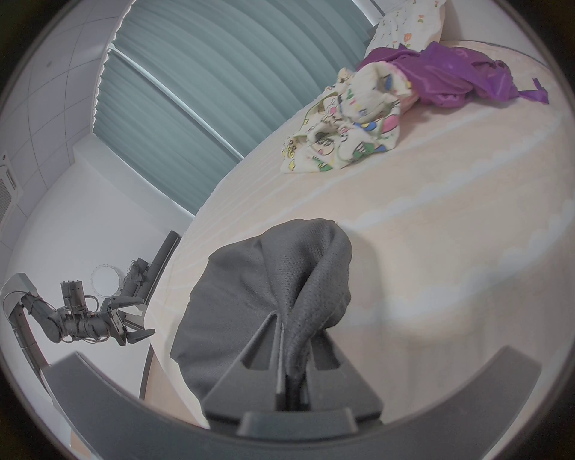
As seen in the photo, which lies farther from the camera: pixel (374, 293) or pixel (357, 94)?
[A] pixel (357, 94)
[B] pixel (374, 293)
[A] pixel (357, 94)
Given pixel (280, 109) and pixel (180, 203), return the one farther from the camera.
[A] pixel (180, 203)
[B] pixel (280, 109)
[A] pixel (180, 203)
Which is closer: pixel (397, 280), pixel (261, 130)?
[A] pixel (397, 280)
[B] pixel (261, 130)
[A] pixel (397, 280)
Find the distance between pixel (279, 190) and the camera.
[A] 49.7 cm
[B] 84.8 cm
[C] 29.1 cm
[C] 29.1 cm
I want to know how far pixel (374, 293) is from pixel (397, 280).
1.8 cm
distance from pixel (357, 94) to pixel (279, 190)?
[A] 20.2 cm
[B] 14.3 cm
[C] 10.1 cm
[A] 20.2 cm
